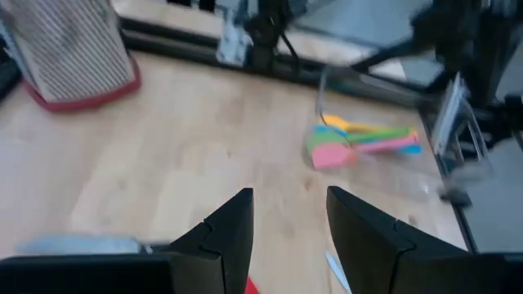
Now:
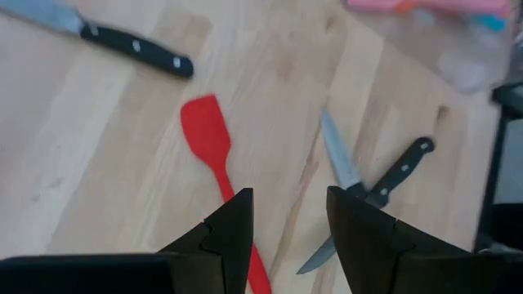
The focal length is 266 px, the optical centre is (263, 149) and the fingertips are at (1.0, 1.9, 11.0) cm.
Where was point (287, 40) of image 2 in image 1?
[283, 207]
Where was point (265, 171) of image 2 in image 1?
out of view
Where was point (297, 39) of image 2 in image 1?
[288, 205]
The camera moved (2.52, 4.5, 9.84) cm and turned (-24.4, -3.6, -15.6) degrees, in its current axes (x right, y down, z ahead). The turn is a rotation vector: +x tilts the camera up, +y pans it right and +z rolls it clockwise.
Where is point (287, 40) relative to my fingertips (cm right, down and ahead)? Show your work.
Same point in image 1: (283, 207)
Lens distortion: small
Corrected for the turn = (283, 207) rotated by (24.4, 3.6, 15.6) degrees = (299, 99)
Disparity in y = 99 - 40 = 59 px
Pixels from centre = 99 - 149 = -50 px
Depth = (focal length * move down - pixels from centre * move ahead) / disparity = (266 * 4.5 - (-50) * 9.84) / 59 = (1197 - (-492)) / 59 = 1689 / 59 = 28.6 cm
Right of the camera: about 2.5 cm
Down from the camera: about -11.9 cm
From the fingertips = (right, down, depth) - fingertips = (2.5, -11.9, 28.6) - (1.0, 1.9, 11.0) = (1.5, -13.8, 17.6) cm
Would closing now pinch that exact spot? no
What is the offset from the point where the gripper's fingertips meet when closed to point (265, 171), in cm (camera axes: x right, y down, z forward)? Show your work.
Same point in image 1: out of view, so can't triangulate
Depth: about 26.0 cm
Right of the camera = (x - centre x) * depth / focal length = (265 - 263) * 26.0 / 266 = 0.2 cm
Down from the camera = (y - centre y) * depth / focal length = (171 - 149) * 26.0 / 266 = 2.2 cm
From the fingertips = (right, down, depth) - fingertips = (0.2, 2.2, 26.0) - (1.0, 1.9, 11.0) = (-0.8, 0.3, 15.0) cm
Would closing now pinch that exact spot? no
